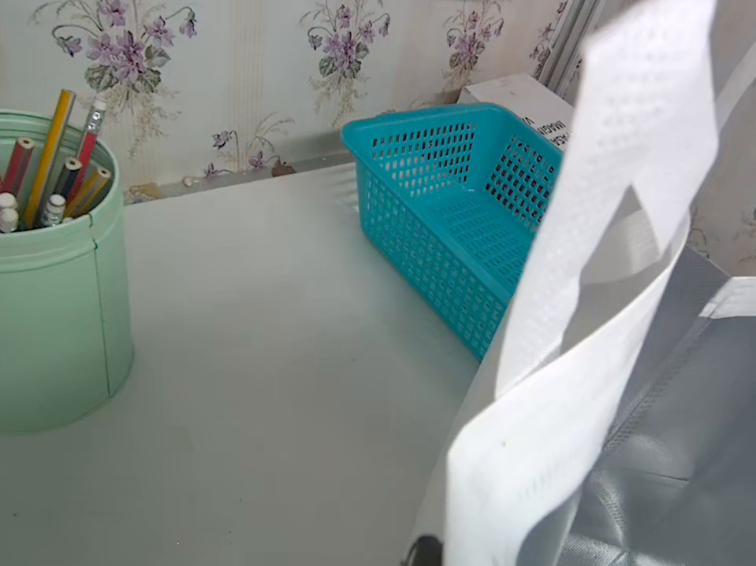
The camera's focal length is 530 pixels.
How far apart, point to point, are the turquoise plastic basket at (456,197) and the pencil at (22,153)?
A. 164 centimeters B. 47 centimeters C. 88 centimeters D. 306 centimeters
B.
